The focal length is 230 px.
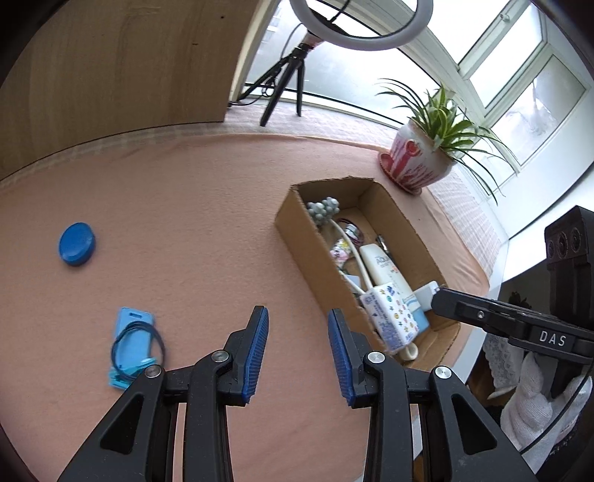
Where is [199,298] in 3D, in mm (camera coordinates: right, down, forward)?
(-96, 46, 207)

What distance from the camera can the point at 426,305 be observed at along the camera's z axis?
0.892ft

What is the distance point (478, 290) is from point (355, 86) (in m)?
0.725

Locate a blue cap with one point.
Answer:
[77,243]

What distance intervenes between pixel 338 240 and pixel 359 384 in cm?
23.9

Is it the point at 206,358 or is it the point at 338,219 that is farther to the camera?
the point at 338,219

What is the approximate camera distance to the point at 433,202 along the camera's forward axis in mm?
565

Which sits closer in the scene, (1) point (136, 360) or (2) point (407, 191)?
(1) point (136, 360)

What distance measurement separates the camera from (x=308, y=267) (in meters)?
0.251

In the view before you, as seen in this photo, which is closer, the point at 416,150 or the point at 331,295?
the point at 331,295

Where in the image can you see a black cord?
(162,348)

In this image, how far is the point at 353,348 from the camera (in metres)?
0.083

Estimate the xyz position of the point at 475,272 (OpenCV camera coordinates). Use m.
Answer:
(0.492, 0.056, 0.494)

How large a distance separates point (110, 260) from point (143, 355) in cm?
10.7

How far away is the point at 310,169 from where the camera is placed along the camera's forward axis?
385 mm

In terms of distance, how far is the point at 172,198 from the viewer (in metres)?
0.248

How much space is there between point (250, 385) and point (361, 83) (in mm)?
843

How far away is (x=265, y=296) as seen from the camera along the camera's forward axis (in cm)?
23.8

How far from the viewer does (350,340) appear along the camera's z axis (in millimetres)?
88

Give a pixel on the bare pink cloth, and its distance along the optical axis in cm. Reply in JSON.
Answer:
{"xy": [193, 208], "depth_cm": 25.4}
